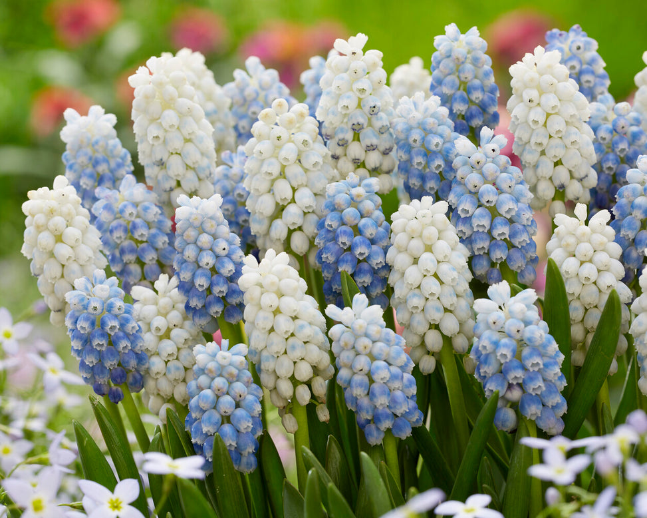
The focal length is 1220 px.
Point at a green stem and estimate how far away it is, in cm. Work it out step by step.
Location: (455, 393)
Endpoints: (444, 336), (461, 456)
Apparent size = √((461 - 444)² + (456 - 336)²) = 121 px
True size ≈ 4.0 cm
Distance = focal length · true size / apparent size = 1220 · 4.0 / 121 = 40.3 cm
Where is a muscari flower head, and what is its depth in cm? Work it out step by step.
Location: (284, 331)
Endpoints: (267, 250), (294, 430)
Apparent size = √((294 - 267)² + (430 - 250)²) = 182 px
True size ≈ 5.6 cm
Distance = focal length · true size / apparent size = 1220 · 5.6 / 182 = 37.5 cm
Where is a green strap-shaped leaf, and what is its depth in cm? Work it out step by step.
Location: (594, 367)
Endpoints: (569, 437), (617, 293)
Apparent size = √((617 - 569)² + (437 - 293)²) = 152 px
True size ≈ 4.8 cm
Distance = focal length · true size / apparent size = 1220 · 4.8 / 152 = 38.5 cm
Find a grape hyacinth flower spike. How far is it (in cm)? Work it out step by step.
Location: (493, 211)
Endpoints: (481, 130), (510, 280)
Apparent size = √((510 - 481)² + (280 - 130)²) = 153 px
True size ≈ 5.0 cm
Distance = focal length · true size / apparent size = 1220 · 5.0 / 153 = 39.9 cm
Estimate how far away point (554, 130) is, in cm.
40.9
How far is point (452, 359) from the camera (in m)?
0.402
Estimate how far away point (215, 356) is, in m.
0.381
